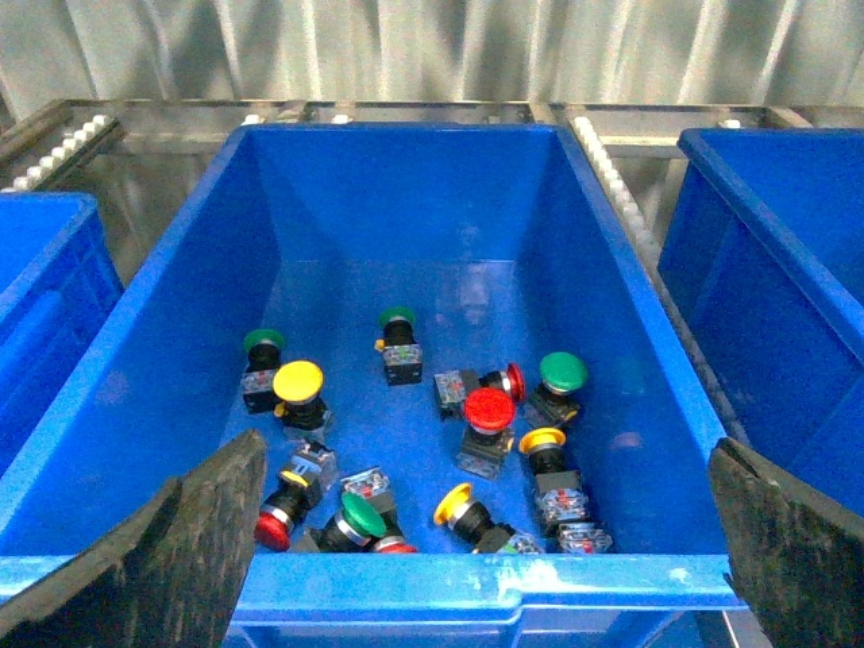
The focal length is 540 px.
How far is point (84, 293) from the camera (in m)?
0.430
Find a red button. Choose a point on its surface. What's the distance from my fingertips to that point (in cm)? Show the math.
Where the fingertips would meet: at (478, 446), depth ≈ 10.2 cm
Red button: at (489, 409), depth ≈ 41.5 cm
Forward = object depth - fingertip depth = 41.5 - 10.2 = 31.3 cm
Right of the fingertips ≈ 3.5 cm
Down from the fingertips ≈ 3.7 cm
Straight-line distance = √(forward² + right² + down²) = √(31.3² + 3.5² + 3.7²) = 31.7 cm
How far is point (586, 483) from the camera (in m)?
0.434
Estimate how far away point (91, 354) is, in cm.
31.5
